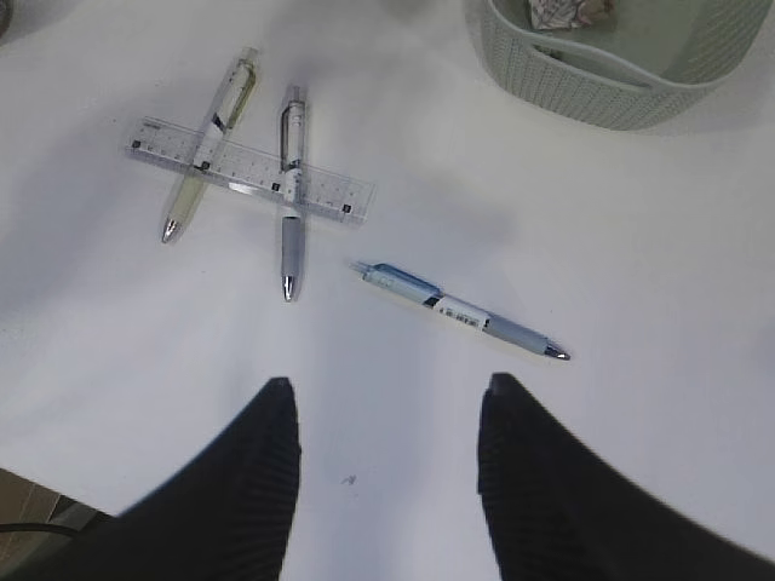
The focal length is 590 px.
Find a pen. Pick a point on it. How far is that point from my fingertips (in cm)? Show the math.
Where the fingertips would meet: at (384, 392), depth: about 12.1 cm
Pen: at (396, 281), depth: about 37.8 cm
Forward = object depth - fingertip depth = 37.8 - 12.1 = 25.7 cm
Right of the fingertips: about 0.5 cm
Down from the fingertips: about -1.7 cm
Total distance = sqrt(forward^2 + right^2 + down^2) = sqrt(25.7^2 + 0.5^2 + (-1.7)^2) = 25.8 cm
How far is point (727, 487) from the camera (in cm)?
35.3
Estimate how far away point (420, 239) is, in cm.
39.3
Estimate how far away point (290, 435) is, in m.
0.108
